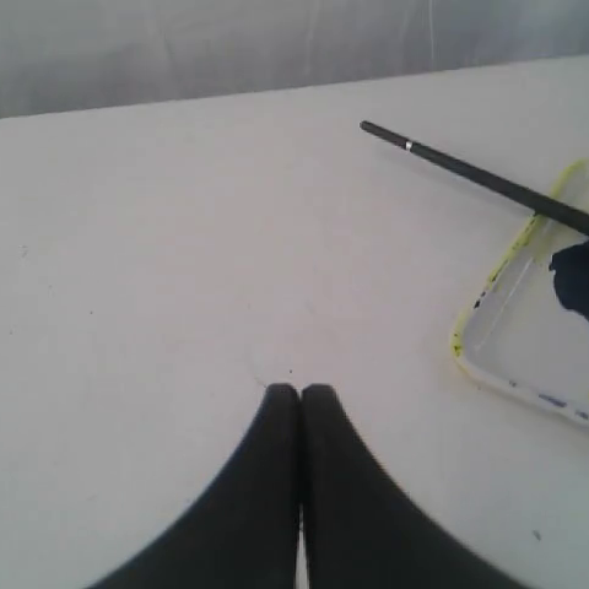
**Question:** Sideways adjustment for the tray at pixel (518, 342), in cm?
**Answer:** 12.4 right

**Question:** How far is the tray at pixel (518, 342) beyond where the jaws currently end, along the gripper axis, in cm?
**Answer:** 20.1

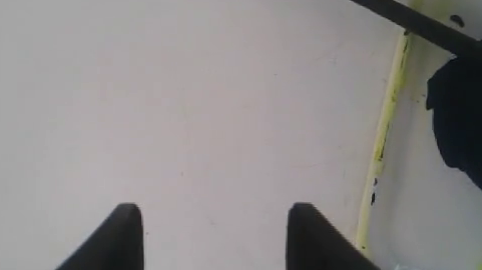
**Question:** Sideways adjustment for the tray at pixel (433, 232), in cm?
**Answer:** 13.7 right

**Question:** How far is the tray at pixel (433, 232) beyond where the jaws currently end, along the gripper axis, in cm?
**Answer:** 16.0

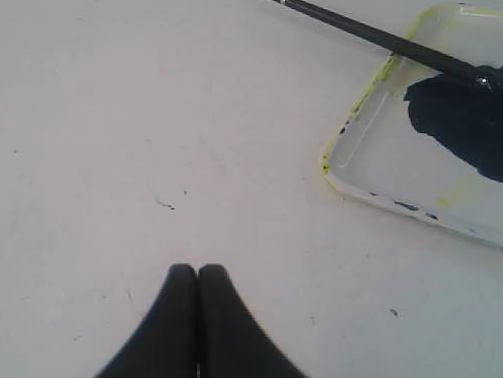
**Question:** Sideways adjustment for the tray at pixel (379, 162), in cm?
**Answer:** 12.1 right

**Question:** How far is the dark paint puddle at pixel (470, 121) beyond where the jaws currently end, along the gripper axis, in cm?
**Answer:** 23.0

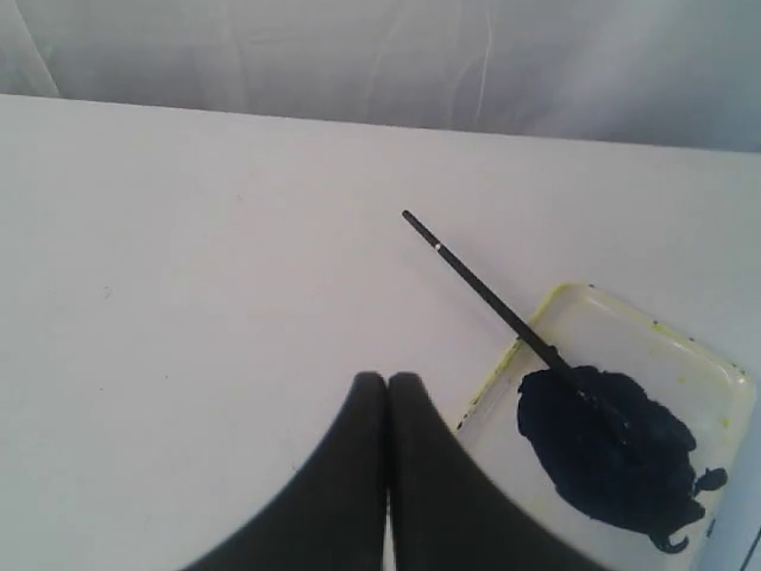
**Question:** Sideways adjustment for the dark paint puddle at pixel (640, 493), in cm?
**Answer:** 20.0 right

**Question:** How far is the dark paint puddle at pixel (640, 493) beyond where the jaws currently end, along the gripper axis, in cm?
**Answer:** 26.6

